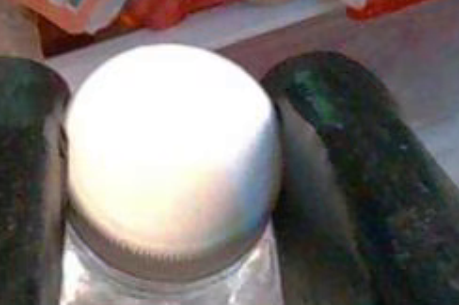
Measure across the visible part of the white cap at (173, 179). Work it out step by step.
Real size ≈ 2.6 cm
Opposite edges: (173, 46), (173, 279)
Size in pixels = 279 - 46 = 233 px
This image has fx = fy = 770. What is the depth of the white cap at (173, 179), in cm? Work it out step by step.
Distance = focal length · real size / size in pixels = 770 · 2.6 / 233 = 8.6 cm
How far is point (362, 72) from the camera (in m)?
0.089
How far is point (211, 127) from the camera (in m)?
0.085
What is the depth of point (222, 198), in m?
0.082
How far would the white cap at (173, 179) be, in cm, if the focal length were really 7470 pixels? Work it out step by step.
Distance = focal length · real size / size in pixels = 7470 · 2.6 / 233 = 83.4 cm
